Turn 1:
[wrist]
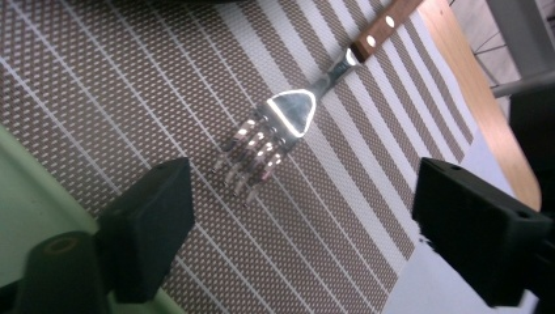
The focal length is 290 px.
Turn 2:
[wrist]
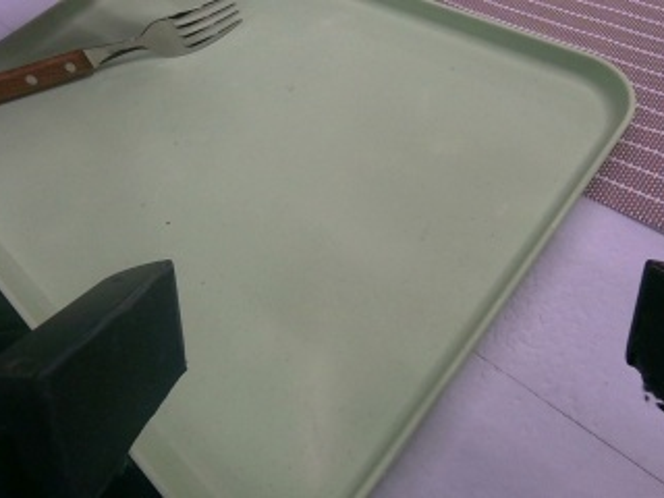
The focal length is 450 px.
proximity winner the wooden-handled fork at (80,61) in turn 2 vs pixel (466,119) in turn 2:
Pixel (466,119) in turn 2
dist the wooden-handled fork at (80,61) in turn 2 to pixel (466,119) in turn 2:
25.3cm
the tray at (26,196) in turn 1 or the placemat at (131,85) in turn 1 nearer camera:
The tray
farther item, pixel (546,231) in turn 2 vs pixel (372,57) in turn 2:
Pixel (372,57) in turn 2
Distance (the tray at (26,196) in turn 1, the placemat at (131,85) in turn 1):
4.5cm
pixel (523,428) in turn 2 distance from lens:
15.6cm
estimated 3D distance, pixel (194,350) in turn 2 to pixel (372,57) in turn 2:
18.9cm
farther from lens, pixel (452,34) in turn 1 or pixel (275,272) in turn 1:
Pixel (452,34) in turn 1
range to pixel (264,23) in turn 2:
30.1cm
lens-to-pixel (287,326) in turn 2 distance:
19.2cm
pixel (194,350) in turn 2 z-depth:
19.5cm
